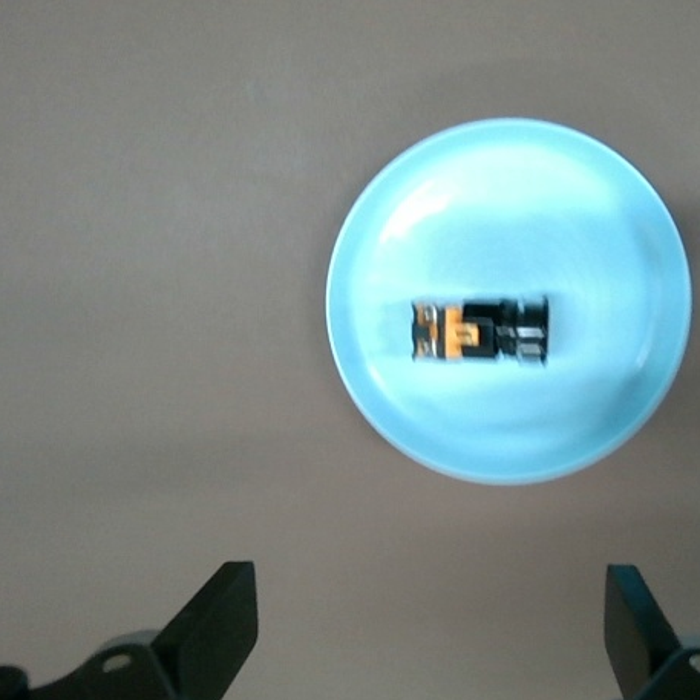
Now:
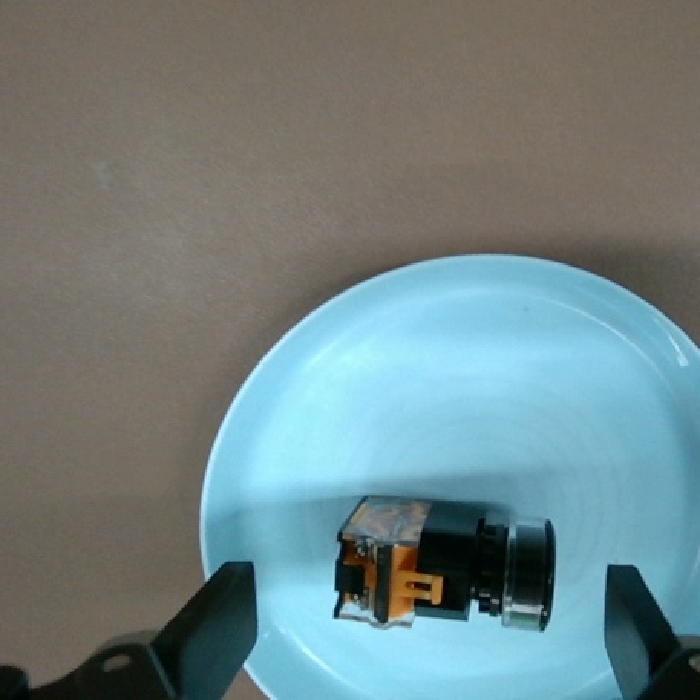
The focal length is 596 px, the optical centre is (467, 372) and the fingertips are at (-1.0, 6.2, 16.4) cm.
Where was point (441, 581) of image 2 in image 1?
[477, 329]
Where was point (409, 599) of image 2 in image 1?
[458, 344]
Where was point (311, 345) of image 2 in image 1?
[388, 192]
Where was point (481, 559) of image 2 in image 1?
[502, 317]
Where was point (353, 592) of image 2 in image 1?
[423, 340]
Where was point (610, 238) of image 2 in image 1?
[584, 106]
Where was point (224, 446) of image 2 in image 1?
[336, 264]
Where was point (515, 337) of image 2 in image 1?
[522, 180]
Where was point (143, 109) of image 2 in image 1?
[273, 44]
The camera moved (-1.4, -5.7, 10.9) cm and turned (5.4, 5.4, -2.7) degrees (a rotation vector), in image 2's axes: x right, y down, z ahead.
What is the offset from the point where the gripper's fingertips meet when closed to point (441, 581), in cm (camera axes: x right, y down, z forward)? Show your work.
Same point in image 1: (477, 329)
Lens distortion: small
Without the rotation = (477, 329) rotated by (-5.4, -5.4, 2.7) degrees = (421, 384)
Disparity in y = 384 - 581 = -197 px
Pixels from centre = 384 - 372 = 12 px
Depth = (focal length * move down - pixels from centre * move ahead) / disparity = (596 * (-5.7) - 12 * 10.9) / (-197) = (-3397.2 - 130.8) / (-197) = -3528 / (-197) = 17.9 cm
Right of the camera = (x - centre x) * depth / focal length = (441 - 467) * 17.9 / 596 = -0.8 cm
Down from the camera = (y - centre y) * depth / focal length = (581 - 372) * 17.9 / 596 = 6.3 cm
Offset = (right, down, depth) - fingertips = (-0.8, 6.3, 17.9) - (-1.0, 6.2, 16.4) = (0.2, 0.1, 1.5) cm
Between the fingers? maybe
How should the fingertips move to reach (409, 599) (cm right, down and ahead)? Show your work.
Same point in image 1: (458, 344)
Lens distortion: small
Without the rotation = (458, 344) rotated by (-5.4, -5.4, 2.7) degrees = (402, 399)
Disparity in y = 399 - 599 = -200 px
Pixels from centre = 399 - 372 = 27 px
Depth = (focal length * move down - pixels from centre * move ahead) / disparity = (596 * (-5.7) - 27 * 10.9) / (-200) = (-3397.2 - 294.3) / (-200) = -3691.5 / (-200) = 18.5 cm
Right of the camera = (x - centre x) * depth / focal length = (409 - 467) * 18.5 / 596 = -1.8 cm
Down from the camera = (y - centre y) * depth / focal length = (599 - 372) * 18.5 / 596 = 7.0 cm
Offset = (right, down, depth) - fingertips = (-1.8, 7.0, 18.5) - (-1.0, 6.2, 16.4) = (-0.8, 0.8, 2.1) cm
Between the fingers? no
